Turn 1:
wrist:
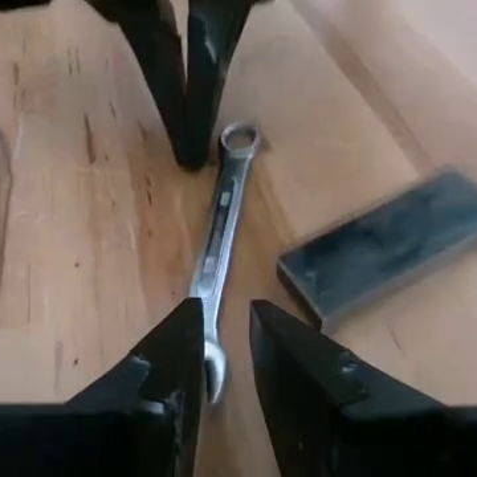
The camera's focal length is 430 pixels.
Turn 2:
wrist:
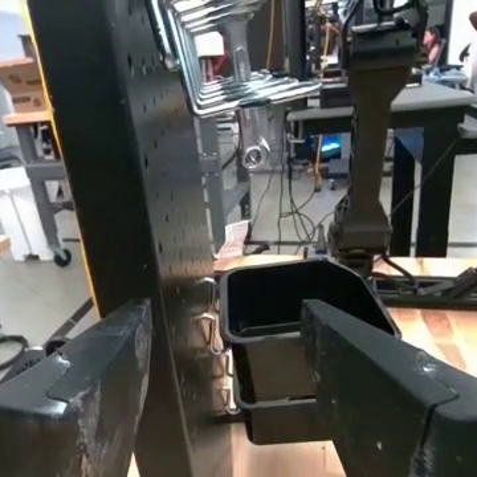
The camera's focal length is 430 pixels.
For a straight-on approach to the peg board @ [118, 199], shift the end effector four centimetres to the left and two centimetres up.
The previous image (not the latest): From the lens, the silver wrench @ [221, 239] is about fifteen centimetres away.
